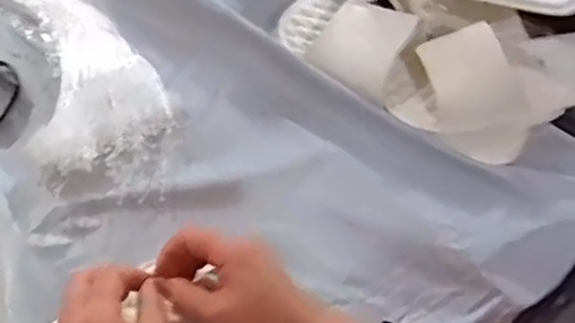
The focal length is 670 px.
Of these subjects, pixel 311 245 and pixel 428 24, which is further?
pixel 428 24

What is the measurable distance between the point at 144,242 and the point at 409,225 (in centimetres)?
23.6

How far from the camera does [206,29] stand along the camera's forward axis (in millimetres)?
700

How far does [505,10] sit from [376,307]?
1.112 ft

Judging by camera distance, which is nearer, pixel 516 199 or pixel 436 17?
pixel 516 199

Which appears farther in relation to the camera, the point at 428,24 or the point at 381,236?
the point at 428,24

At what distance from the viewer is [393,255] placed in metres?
0.598

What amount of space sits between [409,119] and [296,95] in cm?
11.3

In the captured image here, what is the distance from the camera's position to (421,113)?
0.666 meters

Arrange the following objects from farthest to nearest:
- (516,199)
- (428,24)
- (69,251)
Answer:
(428,24)
(516,199)
(69,251)

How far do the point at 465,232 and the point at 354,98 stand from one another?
0.164m

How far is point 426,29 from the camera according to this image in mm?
750

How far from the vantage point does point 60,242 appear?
57.6 cm

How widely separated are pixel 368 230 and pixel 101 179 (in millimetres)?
251

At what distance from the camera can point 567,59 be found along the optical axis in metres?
0.691

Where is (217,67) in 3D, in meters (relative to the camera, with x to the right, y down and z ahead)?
(-0.073, -0.098, 0.684)

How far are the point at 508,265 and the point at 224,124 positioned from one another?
295mm

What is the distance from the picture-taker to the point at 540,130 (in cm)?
67.8

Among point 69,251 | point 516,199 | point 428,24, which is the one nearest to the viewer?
point 69,251

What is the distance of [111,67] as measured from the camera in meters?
0.672

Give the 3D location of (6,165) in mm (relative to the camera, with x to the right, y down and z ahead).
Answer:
(-265, 4, 610)

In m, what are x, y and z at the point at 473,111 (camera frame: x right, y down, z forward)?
(0.178, -0.049, 0.666)

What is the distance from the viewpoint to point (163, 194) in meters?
0.607
